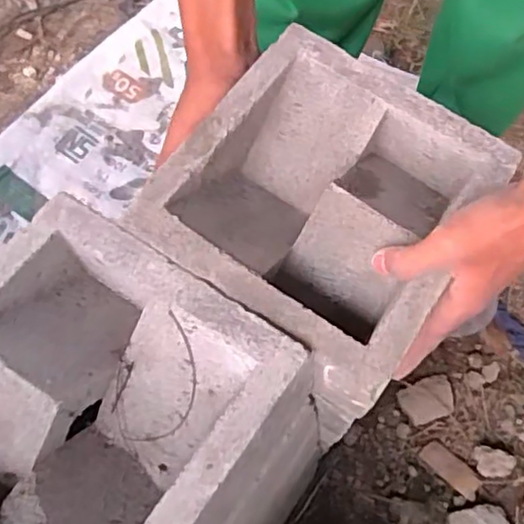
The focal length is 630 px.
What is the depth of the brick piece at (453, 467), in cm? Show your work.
Edge pixels: (423, 447), (478, 492)
True size ≈ 9.0 cm
Size in pixels = sqrt((478 - 423)^2 + (492 - 447)^2) = 71 px
Depth = focal length * true size / size in pixels = 630 * 9.0 / 71 = 79.9 cm
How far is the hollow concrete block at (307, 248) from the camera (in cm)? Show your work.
Edge pixels: (289, 29), (326, 448)
True size ≈ 29.8 cm
Size in pixels = sqrt((326 - 289)^2 + (448 - 29)^2) = 421 px
Depth = focal length * true size / size in pixels = 630 * 29.8 / 421 = 44.6 cm
